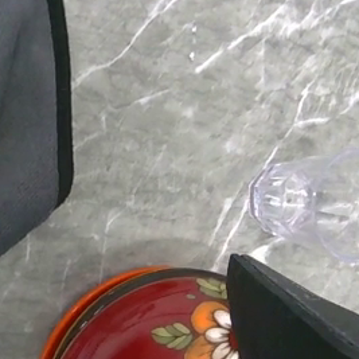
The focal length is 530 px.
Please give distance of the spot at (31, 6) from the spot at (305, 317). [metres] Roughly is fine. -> 0.24
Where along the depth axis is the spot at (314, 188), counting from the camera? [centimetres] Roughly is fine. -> 39
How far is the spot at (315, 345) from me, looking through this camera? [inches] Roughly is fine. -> 4
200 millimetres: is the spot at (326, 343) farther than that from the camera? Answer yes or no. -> No.
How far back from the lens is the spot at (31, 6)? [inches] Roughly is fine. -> 11
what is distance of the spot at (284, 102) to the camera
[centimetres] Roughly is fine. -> 38
